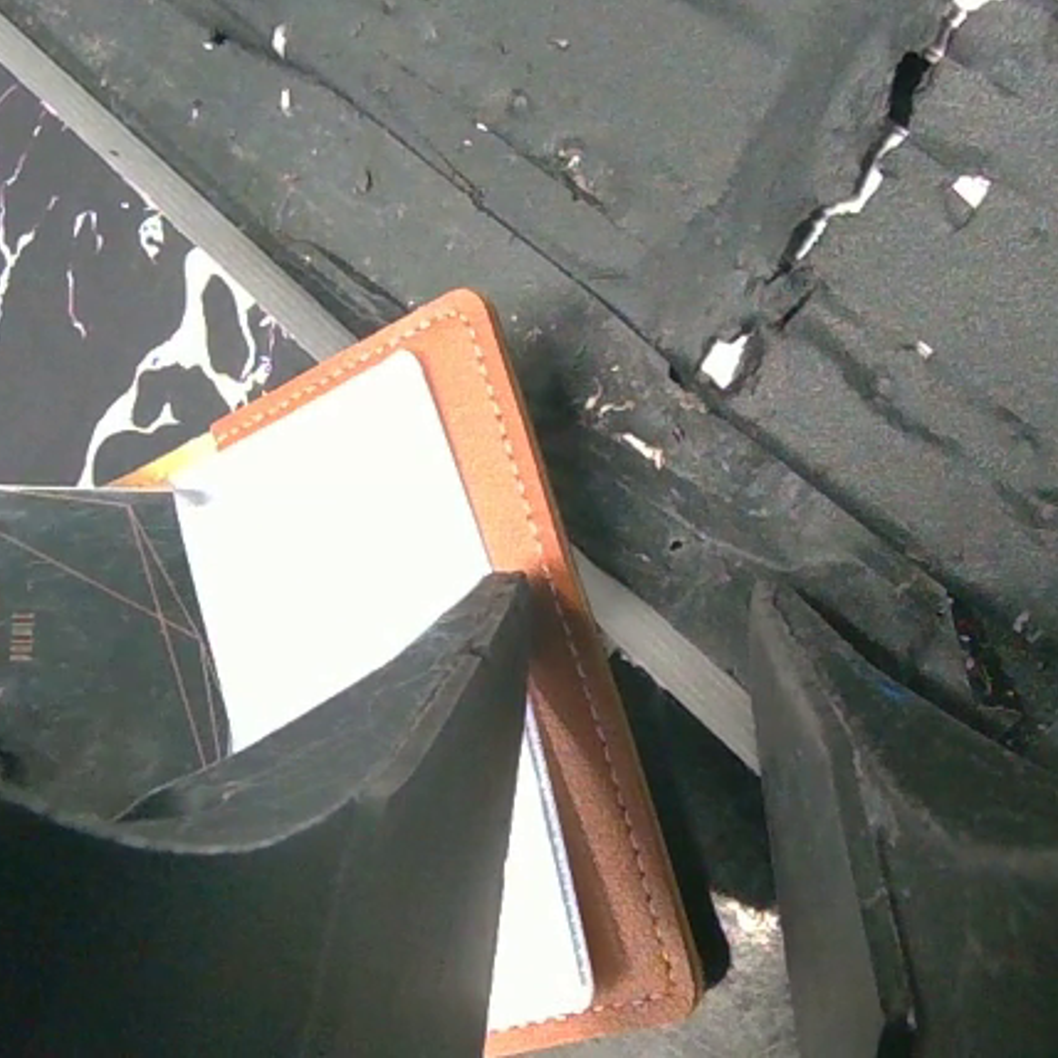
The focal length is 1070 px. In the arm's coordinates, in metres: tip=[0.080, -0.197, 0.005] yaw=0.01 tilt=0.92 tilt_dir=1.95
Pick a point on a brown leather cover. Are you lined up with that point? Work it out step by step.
Brown leather cover: at (639, 940)
Spot straight below the gripper: (636, 601)
Gap right in the image ≈ 0.006 m
Gap up in the image ≈ -0.043 m
Image right, in the arm's axes = (cos(yaw), sin(yaw)) = (cos(0.01), sin(0.01)) = (1.000, 0.010)
Image up, in the arm's axes = (-sin(yaw), cos(yaw)) = (-0.010, 1.000)
Move = gap right · image right + gap up · image up = 0.006 · (1.000, 0.010) + (-0.043) · (-0.010, 1.000) = (0.006, -0.043) m
Goal = tip + move = (0.080, -0.197) + (0.006, -0.043) = (0.086, -0.240) m
Length of the move = √(0.006² + (-0.043)²) = 0.043 m
Lined up (within 0.02 m)? 0.043 ≥ 0.02, so no
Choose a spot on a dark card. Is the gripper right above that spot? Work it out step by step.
Dark card: at (43, 656)
Spot straight below the gripper: (636, 601)
Gap right in the image ≈ -0.093 m
Gap up in the image ≈ -0.013 m
Image right, in the arm's axes = (cos(yaw), sin(yaw)) = (cos(0.01), sin(0.01)) = (1.000, 0.010)
Image up, in the arm's axes = (-sin(yaw), cos(yaw)) = (-0.010, 1.000)
Move = gap right · image right + gap up · image up = -0.093 · (1.000, 0.010) + (-0.013) · (-0.010, 1.000) = (-0.093, -0.014) m
Goal = tip + move = (0.080, -0.197) + (-0.093, -0.014) = (-0.013, -0.211) m
Length of the move = √((-0.093)² + (-0.014)²) = 0.094 m
Lined up (within 0.02 m)? 0.094 ≥ 0.02, so no
